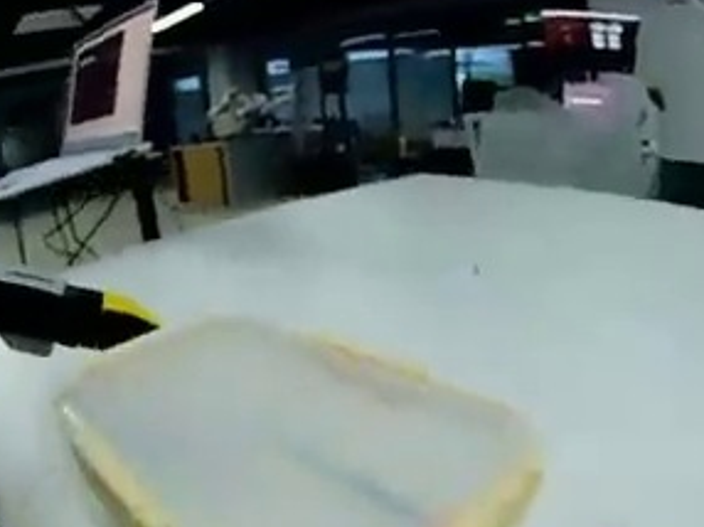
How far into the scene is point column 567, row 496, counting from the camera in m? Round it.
0.2

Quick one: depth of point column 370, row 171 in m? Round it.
5.3

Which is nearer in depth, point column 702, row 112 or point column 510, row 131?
point column 510, row 131

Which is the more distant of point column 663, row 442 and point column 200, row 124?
point column 200, row 124

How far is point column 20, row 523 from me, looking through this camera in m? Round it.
0.2

